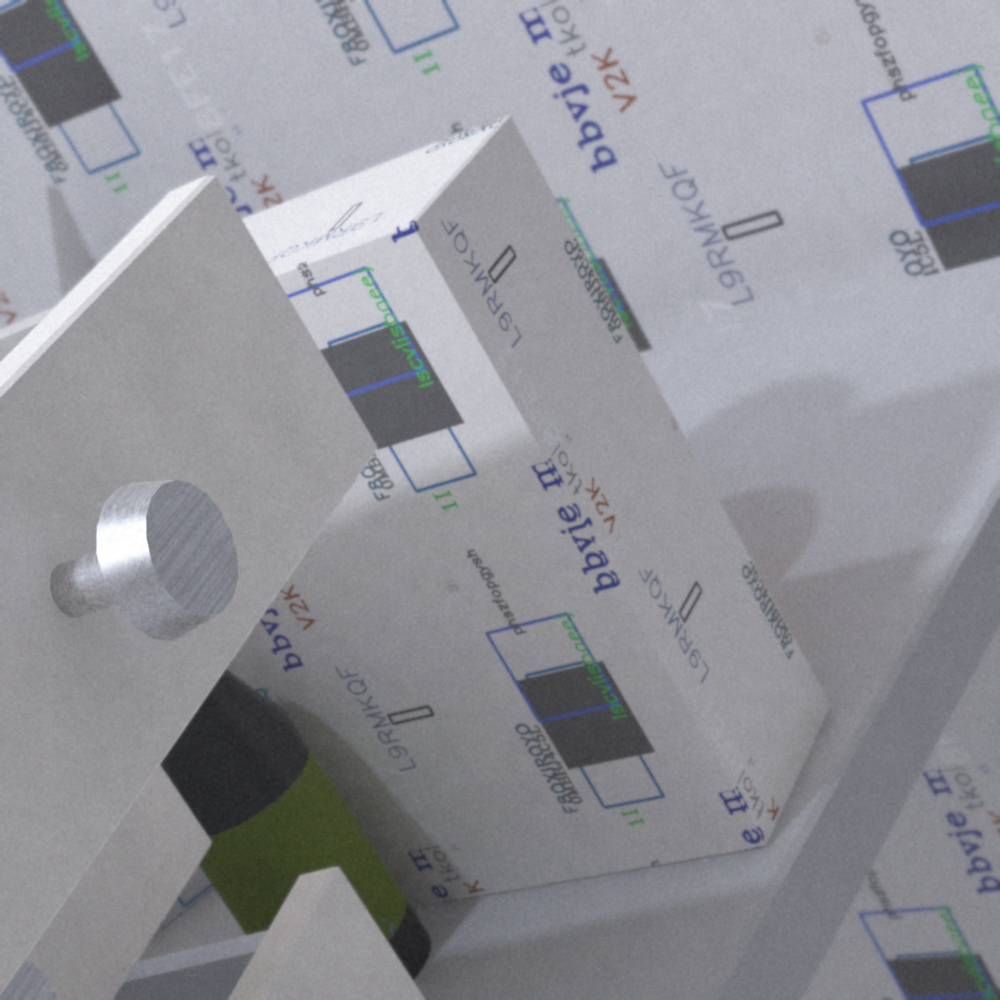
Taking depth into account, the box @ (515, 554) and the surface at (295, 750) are 90 mm apart.
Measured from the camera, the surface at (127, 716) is 430 mm away.
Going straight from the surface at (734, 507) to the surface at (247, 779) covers 262 mm.
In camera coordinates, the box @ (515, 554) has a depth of 639 mm.
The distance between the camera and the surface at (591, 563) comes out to 631 mm.
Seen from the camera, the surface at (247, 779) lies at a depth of 664 mm.
